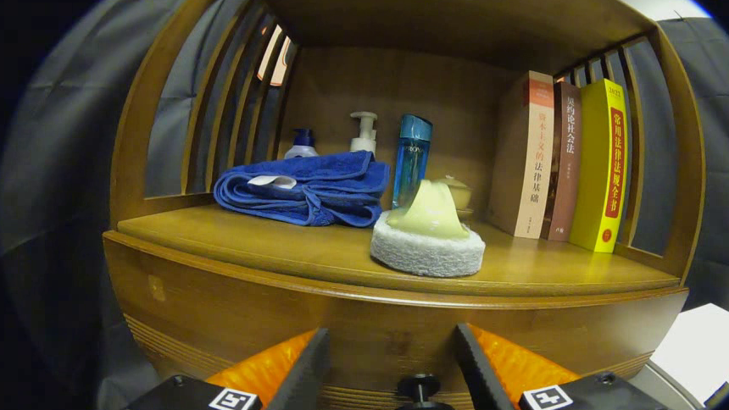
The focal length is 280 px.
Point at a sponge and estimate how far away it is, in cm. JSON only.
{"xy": [427, 256], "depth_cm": 17.0}
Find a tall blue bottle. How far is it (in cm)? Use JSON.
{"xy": [415, 129], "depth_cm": 43.1}
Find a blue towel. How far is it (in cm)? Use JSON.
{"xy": [336, 192], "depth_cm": 26.9}
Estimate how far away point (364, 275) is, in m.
0.163
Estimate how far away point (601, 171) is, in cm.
28.7
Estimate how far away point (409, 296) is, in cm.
15.2
